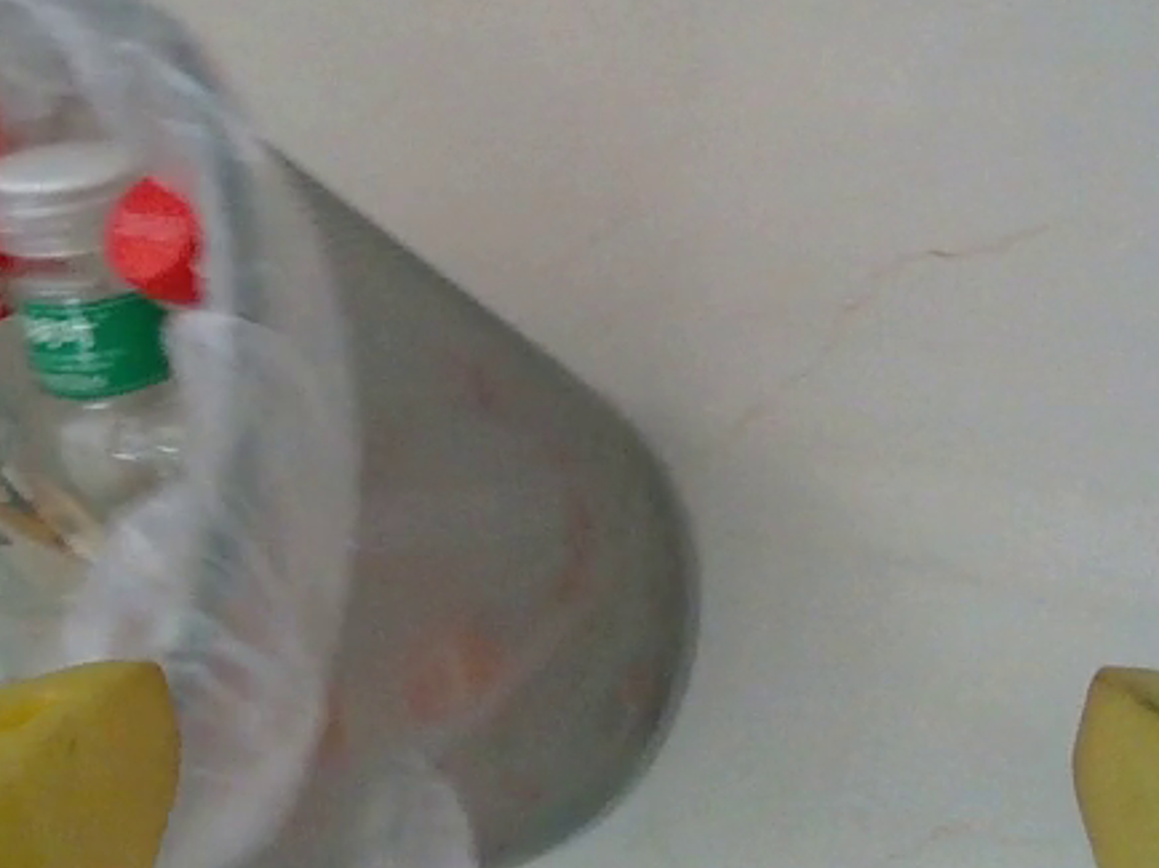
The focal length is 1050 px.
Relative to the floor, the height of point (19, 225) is twenty-five centimetres.
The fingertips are thirty-one centimetres off the floor.
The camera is forty centimetres above the floor.
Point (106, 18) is twenty-eight centimetres above the floor.
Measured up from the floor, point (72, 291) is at twenty-four centimetres.
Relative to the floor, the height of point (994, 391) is zero centimetres.
